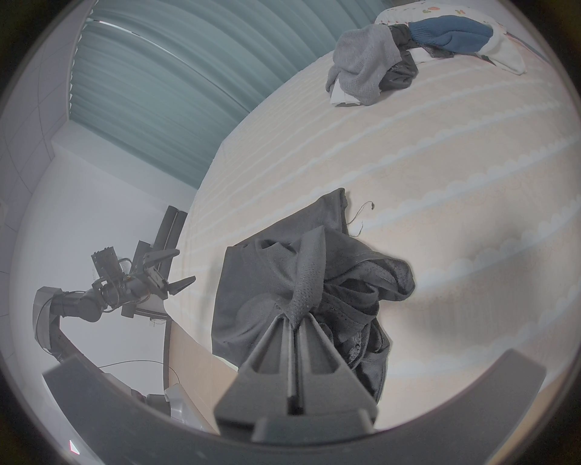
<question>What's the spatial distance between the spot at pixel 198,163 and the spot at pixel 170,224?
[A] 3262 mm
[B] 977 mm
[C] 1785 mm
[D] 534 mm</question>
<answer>B</answer>
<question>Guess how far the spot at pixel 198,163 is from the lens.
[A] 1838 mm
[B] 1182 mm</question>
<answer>A</answer>
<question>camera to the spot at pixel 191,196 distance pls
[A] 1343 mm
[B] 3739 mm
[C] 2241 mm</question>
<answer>C</answer>
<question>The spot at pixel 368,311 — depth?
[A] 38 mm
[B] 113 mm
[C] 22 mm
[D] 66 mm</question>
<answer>B</answer>
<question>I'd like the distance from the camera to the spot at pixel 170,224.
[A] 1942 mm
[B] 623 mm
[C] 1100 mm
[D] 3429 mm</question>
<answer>A</answer>
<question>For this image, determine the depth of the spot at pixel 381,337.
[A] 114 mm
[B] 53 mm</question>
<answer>A</answer>
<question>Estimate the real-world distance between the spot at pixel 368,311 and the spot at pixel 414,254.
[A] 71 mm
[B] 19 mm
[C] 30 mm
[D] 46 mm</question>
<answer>A</answer>
